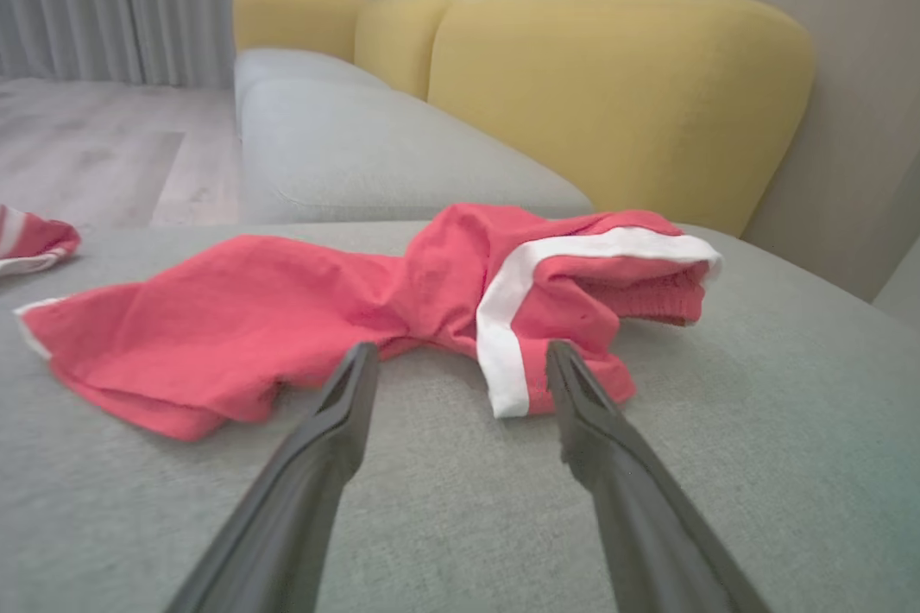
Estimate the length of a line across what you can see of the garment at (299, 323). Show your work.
True size ≈ 35.7 cm
Endpoints: (31, 344), (702, 294)
Size in the image = √((702 − 31)² + (344 − 294)²) = 673 px
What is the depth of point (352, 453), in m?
0.083
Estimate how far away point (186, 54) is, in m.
2.829
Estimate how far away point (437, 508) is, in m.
0.169
